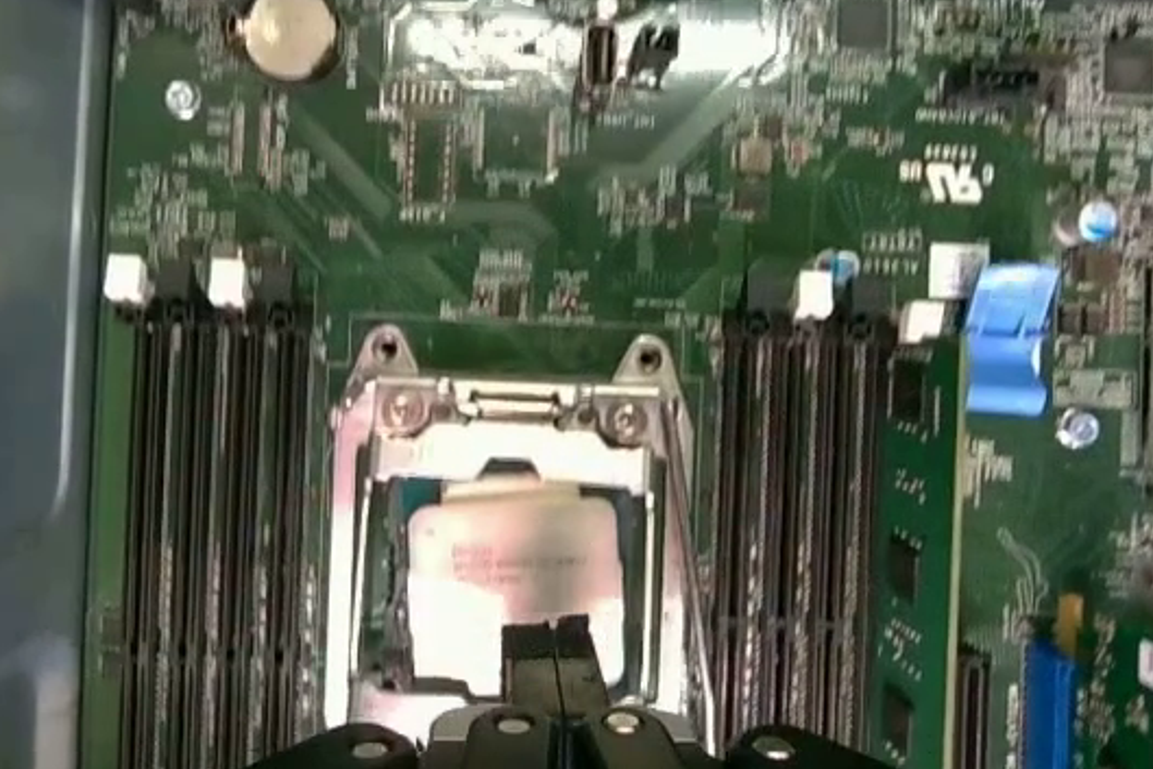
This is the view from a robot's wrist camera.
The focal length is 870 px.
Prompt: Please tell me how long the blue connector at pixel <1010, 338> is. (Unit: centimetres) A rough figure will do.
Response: 3

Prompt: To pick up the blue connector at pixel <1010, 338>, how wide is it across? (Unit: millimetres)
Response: 17

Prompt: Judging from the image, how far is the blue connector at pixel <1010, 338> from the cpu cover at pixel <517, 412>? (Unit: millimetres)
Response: 105

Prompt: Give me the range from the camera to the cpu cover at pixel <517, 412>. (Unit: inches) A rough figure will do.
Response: 7

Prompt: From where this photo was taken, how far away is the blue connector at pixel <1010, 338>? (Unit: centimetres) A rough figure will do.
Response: 18

